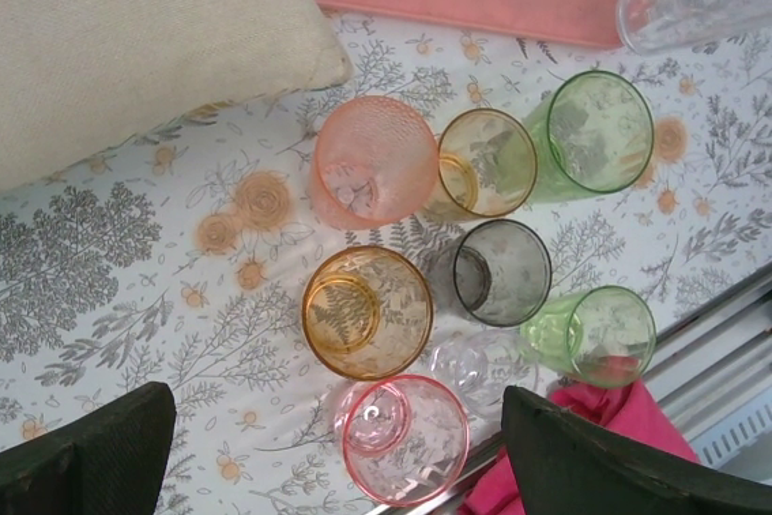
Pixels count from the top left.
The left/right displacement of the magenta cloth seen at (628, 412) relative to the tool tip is 23 centimeters to the right.
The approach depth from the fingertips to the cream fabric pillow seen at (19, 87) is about 18 centimeters.
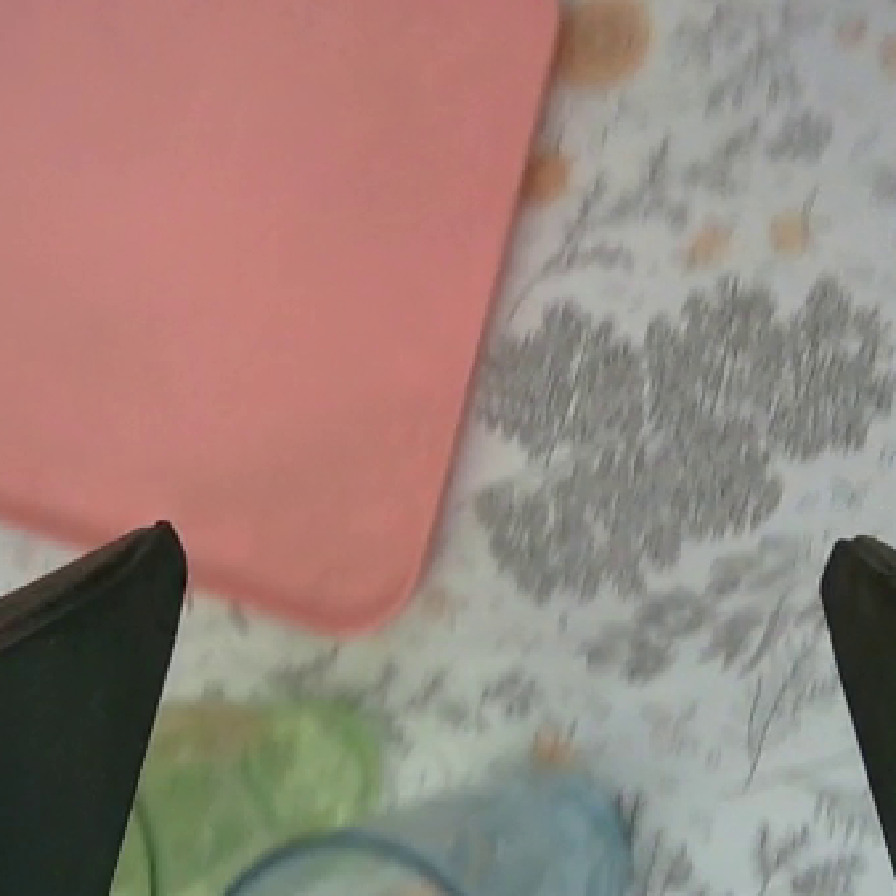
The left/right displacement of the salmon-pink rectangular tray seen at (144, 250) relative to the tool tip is 16 centimeters to the left.
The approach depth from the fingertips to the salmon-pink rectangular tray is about 26 centimeters.
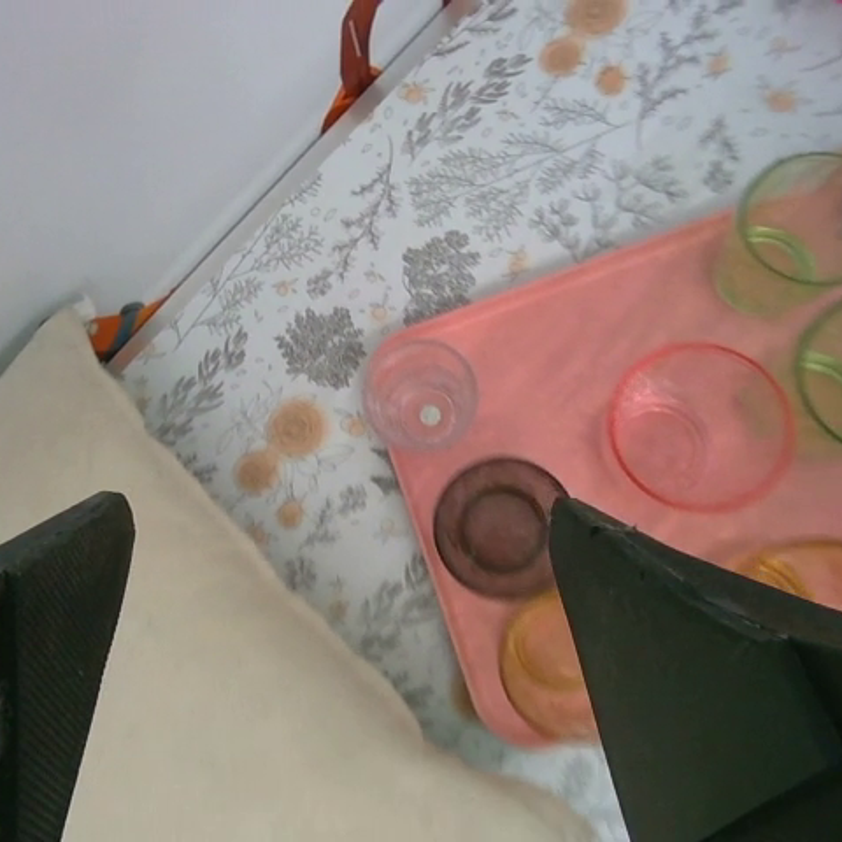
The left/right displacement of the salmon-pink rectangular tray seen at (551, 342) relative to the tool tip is 14 centimeters to the right.
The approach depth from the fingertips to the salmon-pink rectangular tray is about 24 centimeters.
